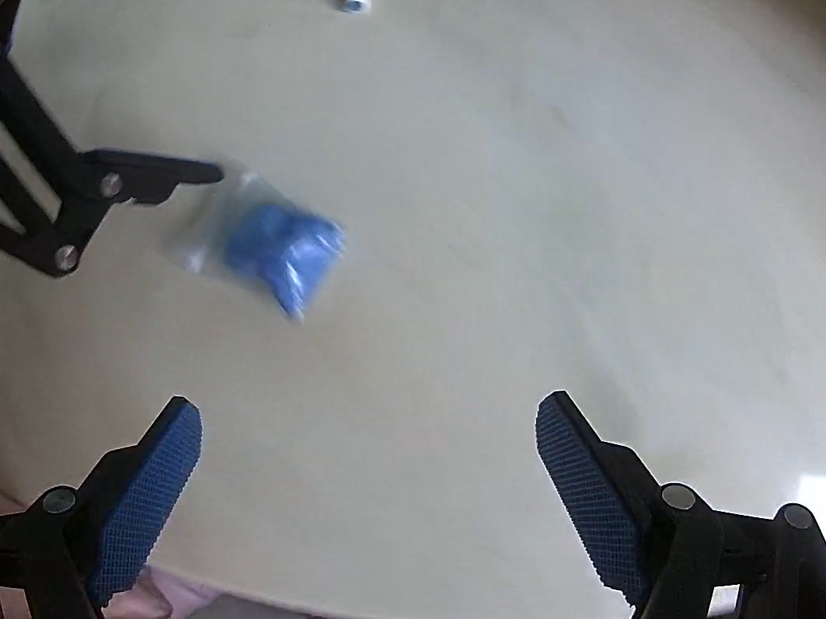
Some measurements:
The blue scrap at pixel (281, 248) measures 1.6 inches across.
